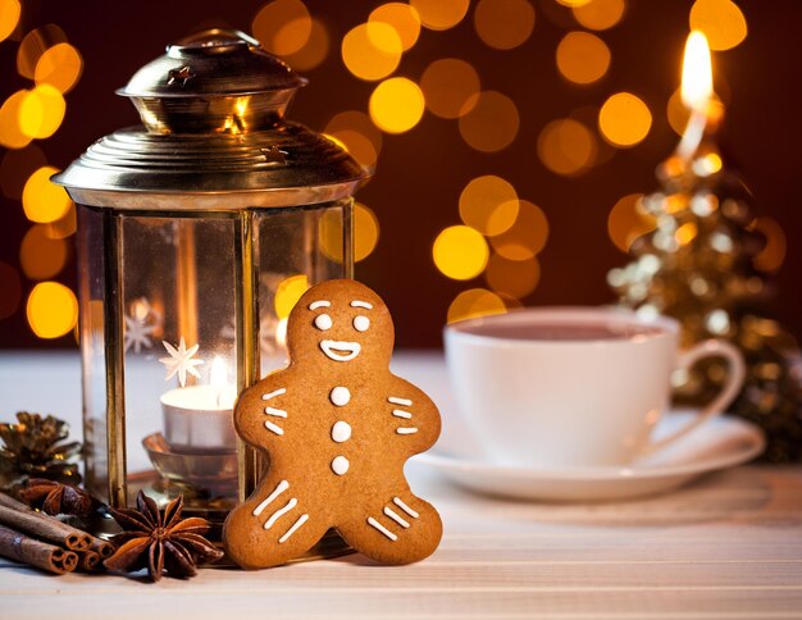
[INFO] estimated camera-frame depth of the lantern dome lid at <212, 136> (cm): 70.2
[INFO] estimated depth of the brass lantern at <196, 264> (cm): 72.3
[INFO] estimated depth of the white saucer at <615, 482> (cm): 79.1
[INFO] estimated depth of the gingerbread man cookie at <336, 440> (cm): 70.5
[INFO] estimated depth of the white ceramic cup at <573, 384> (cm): 81.4
